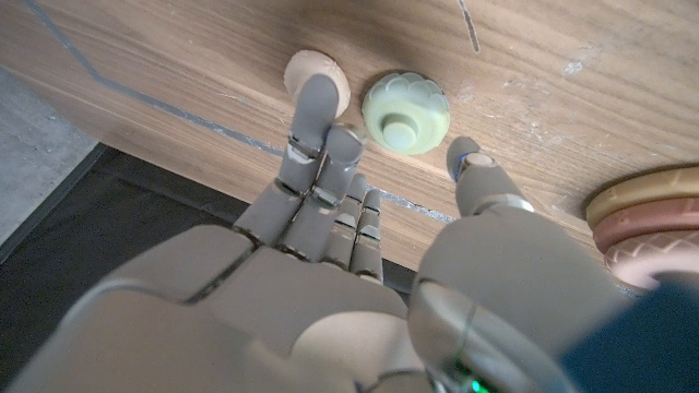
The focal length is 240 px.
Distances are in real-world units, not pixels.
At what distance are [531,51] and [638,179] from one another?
4.68 inches

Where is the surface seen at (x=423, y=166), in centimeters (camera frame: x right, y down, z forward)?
(6.7, -3.4, 23.4)

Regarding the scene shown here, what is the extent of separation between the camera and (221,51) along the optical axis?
0.20m

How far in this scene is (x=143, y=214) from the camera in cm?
49.1

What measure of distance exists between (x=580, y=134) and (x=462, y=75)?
3.34 inches

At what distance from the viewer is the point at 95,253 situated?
17.97 inches

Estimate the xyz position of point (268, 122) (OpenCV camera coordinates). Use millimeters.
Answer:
(-91, -81, 258)

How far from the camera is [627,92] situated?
0.423 ft

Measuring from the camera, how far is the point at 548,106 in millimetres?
149

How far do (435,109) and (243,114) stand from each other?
0.661 ft

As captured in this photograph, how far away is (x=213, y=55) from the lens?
20.5cm

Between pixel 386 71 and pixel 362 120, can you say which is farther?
pixel 362 120

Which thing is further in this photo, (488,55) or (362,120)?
(362,120)

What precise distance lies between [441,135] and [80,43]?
369 millimetres

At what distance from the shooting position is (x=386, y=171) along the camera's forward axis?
26.1 centimetres

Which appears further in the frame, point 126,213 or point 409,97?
point 126,213

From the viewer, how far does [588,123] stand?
0.15 meters
